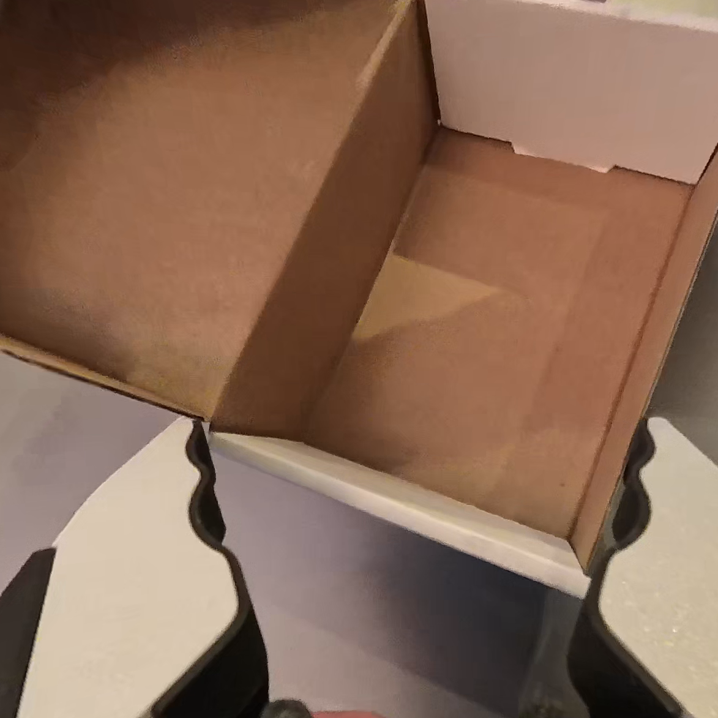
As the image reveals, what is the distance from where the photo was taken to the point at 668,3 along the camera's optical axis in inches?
8.61

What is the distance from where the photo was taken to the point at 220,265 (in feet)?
0.496

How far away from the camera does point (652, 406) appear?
0.520 feet

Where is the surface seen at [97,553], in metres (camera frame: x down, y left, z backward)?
(0.033, 0.042, -0.082)

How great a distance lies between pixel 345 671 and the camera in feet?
0.494

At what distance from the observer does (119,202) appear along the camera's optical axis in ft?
0.517

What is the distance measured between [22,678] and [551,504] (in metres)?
0.141

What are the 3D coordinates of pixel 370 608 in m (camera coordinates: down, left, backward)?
(0.087, -0.004, -0.156)

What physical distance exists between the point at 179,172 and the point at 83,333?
52 millimetres

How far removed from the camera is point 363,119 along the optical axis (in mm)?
165

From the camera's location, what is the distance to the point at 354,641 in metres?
0.154

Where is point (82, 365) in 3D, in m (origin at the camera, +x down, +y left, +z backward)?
(0.005, 0.074, -0.147)

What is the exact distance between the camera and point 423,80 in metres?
0.191

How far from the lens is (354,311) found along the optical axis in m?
0.191
